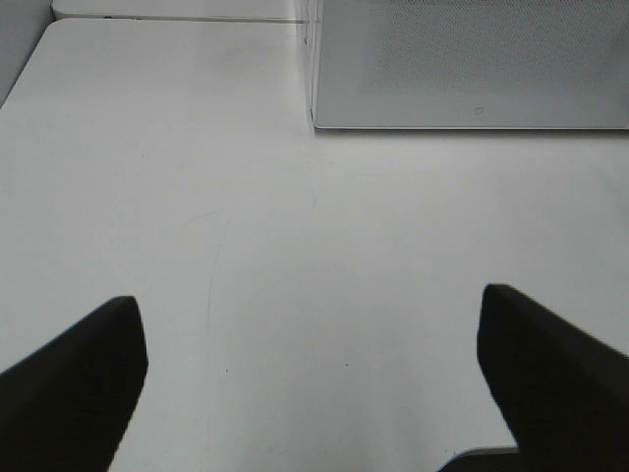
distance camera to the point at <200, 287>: 16 inches
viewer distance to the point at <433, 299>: 16 inches
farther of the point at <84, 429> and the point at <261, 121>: the point at <261, 121>
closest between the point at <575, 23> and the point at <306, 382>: the point at <306, 382>
